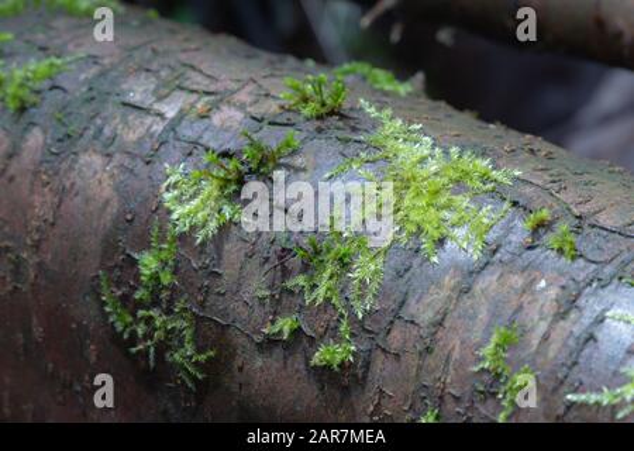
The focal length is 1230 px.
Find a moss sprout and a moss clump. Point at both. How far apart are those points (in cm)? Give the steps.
Moss sprout: pixel (158, 313), depth ≈ 37.0 cm
Moss clump: pixel (431, 185), depth ≈ 33.6 cm
Offset in the image plane ≈ 8.7 cm
Depth offset = 37.0 - 33.6 = 3.4 cm
Total distance = √(offset in the image plane² + depth offset²) = √(8.7² + 3.4²) = 9.3 cm
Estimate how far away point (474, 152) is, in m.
0.353
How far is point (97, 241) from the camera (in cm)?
38.4
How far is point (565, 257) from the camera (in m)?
0.314
